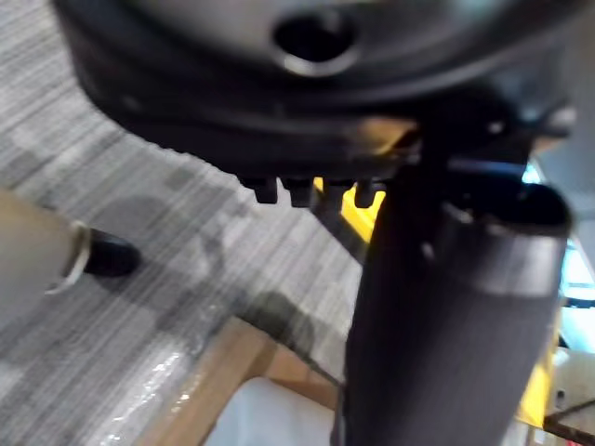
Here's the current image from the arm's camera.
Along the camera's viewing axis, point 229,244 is 61.9 centimeters out.
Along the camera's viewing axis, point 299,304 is 70.6 centimeters out.
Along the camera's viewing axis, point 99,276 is 49.9 centimeters out.
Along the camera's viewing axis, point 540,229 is 4.1 centimeters out.
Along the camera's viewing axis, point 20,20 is 48.0 centimeters out.
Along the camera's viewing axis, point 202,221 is 59.2 centimeters out.
